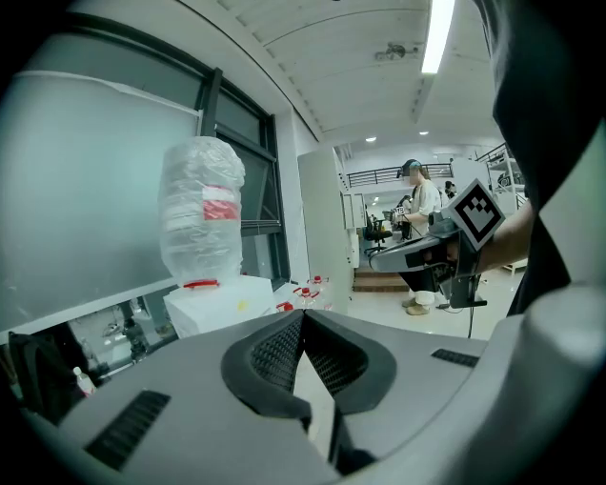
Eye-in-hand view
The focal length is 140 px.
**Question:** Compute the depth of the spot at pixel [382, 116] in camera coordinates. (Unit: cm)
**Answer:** ~215.5 centimetres

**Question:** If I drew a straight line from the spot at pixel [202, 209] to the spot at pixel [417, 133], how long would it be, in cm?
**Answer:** ~400.9 centimetres

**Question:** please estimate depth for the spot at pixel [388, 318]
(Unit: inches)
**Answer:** ~54.3 inches

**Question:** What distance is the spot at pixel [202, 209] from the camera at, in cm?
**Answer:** ~36.4 centimetres

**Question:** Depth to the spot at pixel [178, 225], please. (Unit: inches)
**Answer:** ~12.9 inches

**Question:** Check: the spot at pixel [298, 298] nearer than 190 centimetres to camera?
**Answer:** yep

